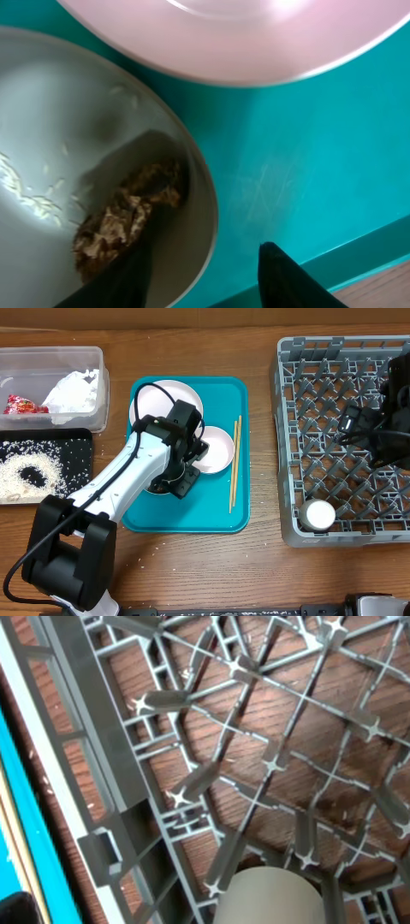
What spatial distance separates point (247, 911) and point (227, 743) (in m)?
0.117

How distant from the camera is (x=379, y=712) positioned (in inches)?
11.33

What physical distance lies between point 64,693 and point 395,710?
214mm

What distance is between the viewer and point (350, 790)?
303mm

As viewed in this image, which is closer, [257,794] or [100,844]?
[100,844]

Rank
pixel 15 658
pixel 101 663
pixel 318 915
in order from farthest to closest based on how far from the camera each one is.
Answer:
pixel 101 663 > pixel 318 915 > pixel 15 658

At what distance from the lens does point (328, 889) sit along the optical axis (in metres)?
0.289

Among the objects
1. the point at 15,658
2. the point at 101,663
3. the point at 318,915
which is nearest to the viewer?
the point at 15,658

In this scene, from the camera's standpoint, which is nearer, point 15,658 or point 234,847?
point 15,658

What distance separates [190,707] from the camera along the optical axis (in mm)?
306

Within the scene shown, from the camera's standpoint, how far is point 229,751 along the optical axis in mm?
318

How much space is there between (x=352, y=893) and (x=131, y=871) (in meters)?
0.153

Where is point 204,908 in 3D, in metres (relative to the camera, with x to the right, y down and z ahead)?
(0.000, 0.104, 0.333)

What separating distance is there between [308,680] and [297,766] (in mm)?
61

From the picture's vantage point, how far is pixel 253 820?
0.323 meters

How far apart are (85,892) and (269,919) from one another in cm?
17.1

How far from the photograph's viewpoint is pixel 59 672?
26.9cm

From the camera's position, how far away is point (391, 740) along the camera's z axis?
0.289 meters

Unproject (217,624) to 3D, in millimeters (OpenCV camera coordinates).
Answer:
(9, -97, 290)

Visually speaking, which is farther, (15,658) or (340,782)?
(340,782)

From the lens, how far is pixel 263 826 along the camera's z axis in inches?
12.68

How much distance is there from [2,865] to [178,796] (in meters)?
0.217

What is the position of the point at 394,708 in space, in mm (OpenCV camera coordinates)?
(128, -41, 285)
